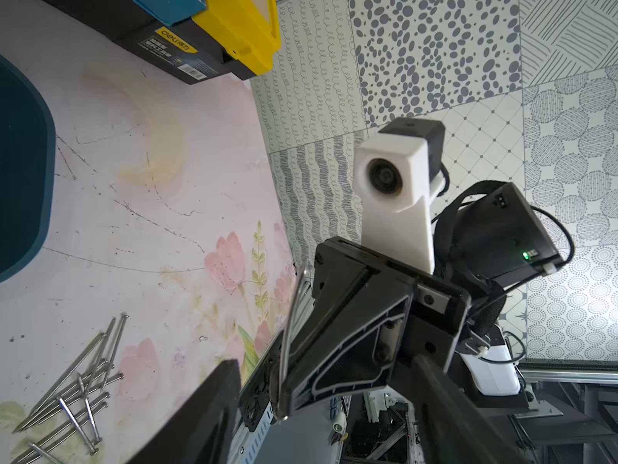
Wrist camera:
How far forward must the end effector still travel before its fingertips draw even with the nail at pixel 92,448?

78 millimeters

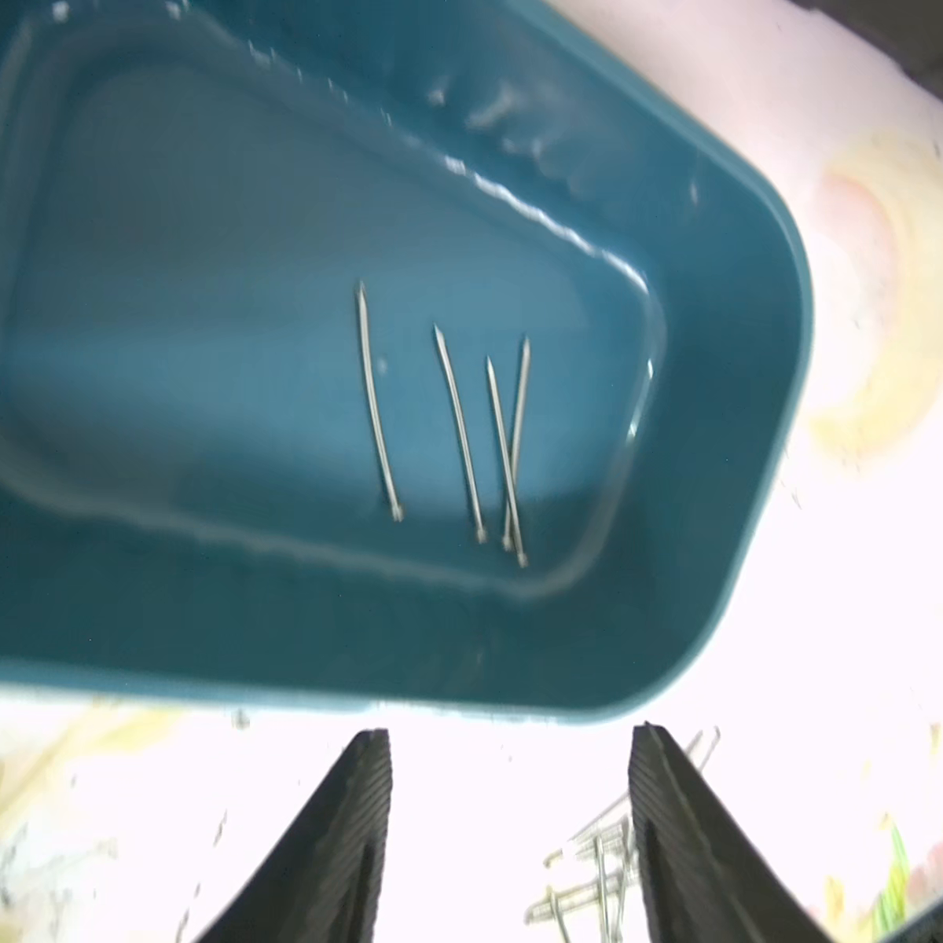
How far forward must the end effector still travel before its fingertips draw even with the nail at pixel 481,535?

108 millimeters

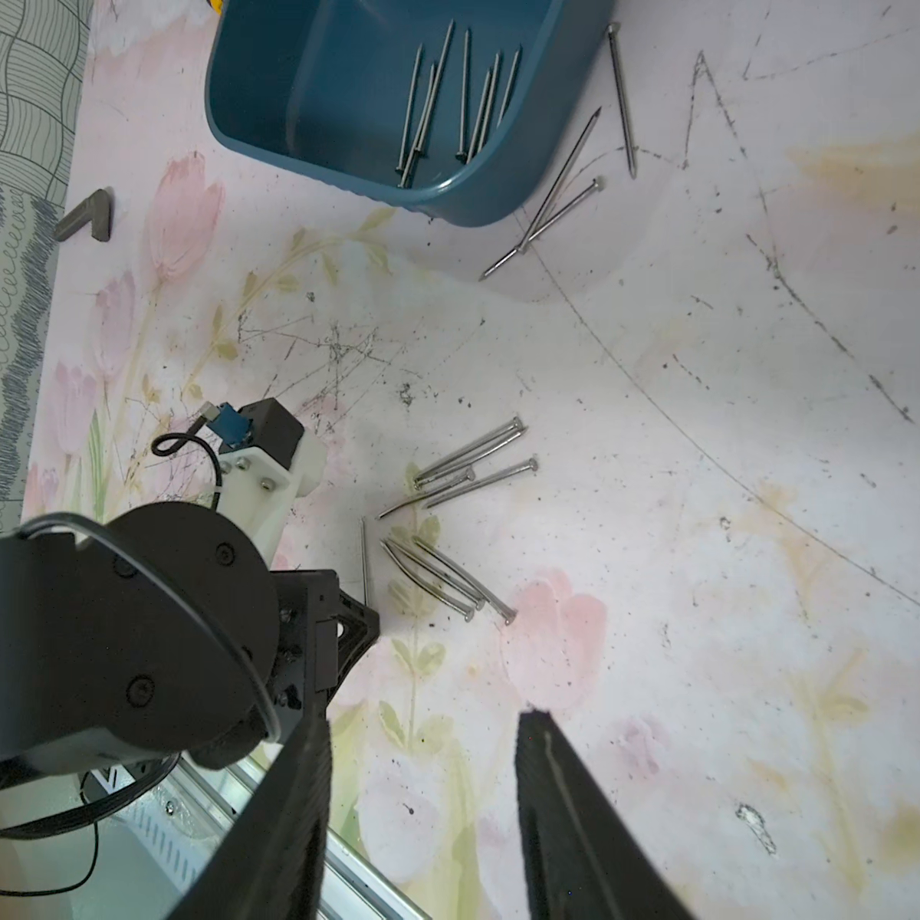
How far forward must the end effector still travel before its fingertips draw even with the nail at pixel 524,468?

178 millimeters

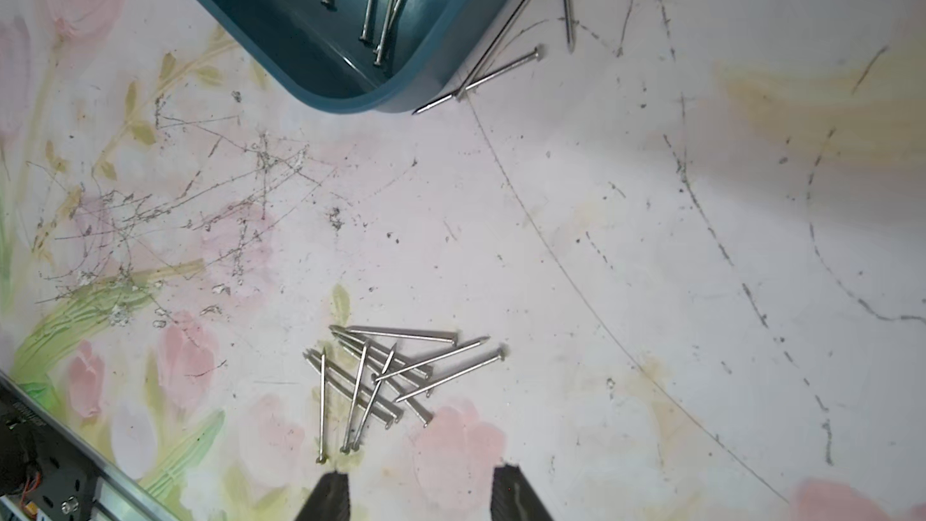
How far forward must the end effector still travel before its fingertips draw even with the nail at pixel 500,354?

127 millimeters

